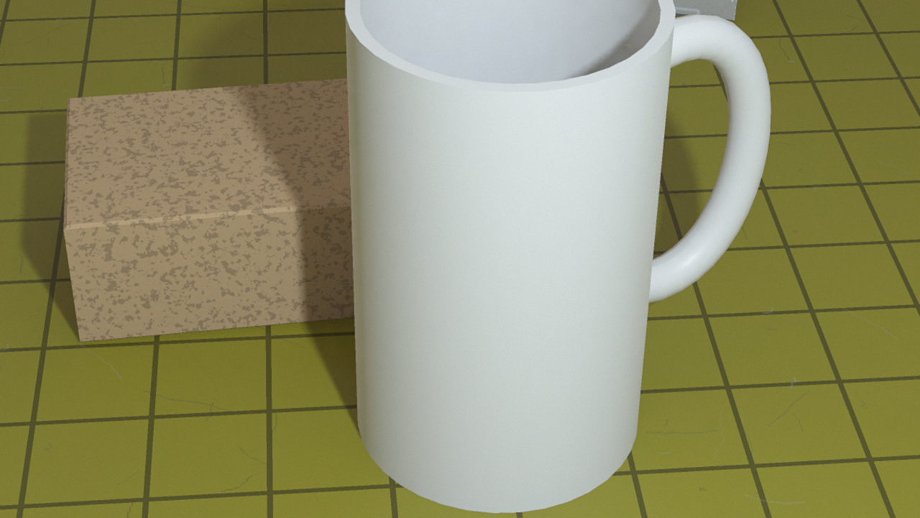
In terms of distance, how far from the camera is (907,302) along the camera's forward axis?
47.8 centimetres

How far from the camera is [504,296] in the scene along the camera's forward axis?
1.236ft

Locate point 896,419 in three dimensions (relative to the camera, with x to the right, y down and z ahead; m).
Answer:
(0.106, 0.039, 0.441)

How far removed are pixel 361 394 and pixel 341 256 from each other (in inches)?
1.84

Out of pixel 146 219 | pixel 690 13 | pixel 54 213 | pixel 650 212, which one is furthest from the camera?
pixel 690 13

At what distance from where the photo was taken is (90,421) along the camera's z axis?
43.7 centimetres

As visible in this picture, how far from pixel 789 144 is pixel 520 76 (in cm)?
14.5

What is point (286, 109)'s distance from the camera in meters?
0.48

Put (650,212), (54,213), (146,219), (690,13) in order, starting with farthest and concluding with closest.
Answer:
1. (690,13)
2. (54,213)
3. (146,219)
4. (650,212)

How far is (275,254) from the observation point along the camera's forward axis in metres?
0.45

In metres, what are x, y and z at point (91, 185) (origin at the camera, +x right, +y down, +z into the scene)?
(-0.092, -0.018, 0.453)

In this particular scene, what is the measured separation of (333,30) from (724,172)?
0.640ft

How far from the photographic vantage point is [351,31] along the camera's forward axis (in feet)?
1.20

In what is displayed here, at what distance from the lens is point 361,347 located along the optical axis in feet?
1.36

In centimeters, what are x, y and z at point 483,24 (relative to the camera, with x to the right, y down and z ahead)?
(0.5, -5.3, 41.1)

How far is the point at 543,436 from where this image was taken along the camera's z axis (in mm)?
402

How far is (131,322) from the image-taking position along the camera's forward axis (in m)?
0.46

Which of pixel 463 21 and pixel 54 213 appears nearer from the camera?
pixel 463 21

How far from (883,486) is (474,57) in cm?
13.7

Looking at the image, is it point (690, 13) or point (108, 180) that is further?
point (690, 13)

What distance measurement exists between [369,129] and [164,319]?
11.3 cm

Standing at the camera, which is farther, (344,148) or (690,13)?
(690,13)

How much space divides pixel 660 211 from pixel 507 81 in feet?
0.34
